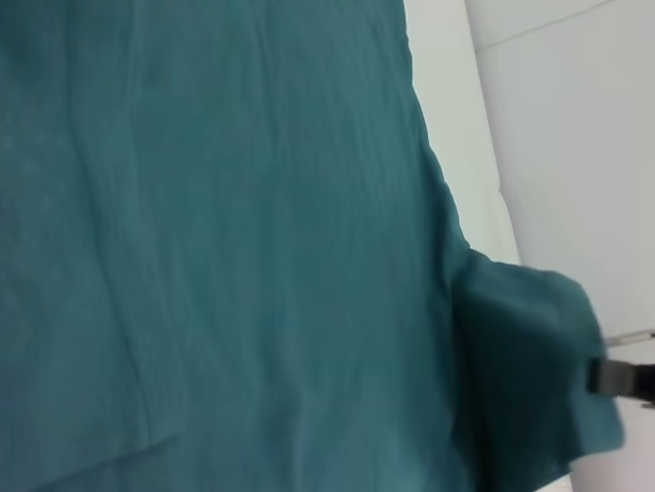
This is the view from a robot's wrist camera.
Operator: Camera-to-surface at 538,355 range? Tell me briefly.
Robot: I'd say 48.6 cm.
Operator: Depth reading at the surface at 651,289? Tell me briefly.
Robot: I'd estimate 80.1 cm.
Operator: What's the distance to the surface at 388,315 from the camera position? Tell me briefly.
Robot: Somewhere near 44.0 cm.
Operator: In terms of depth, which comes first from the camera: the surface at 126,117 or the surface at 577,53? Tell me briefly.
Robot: The surface at 126,117 is closer.
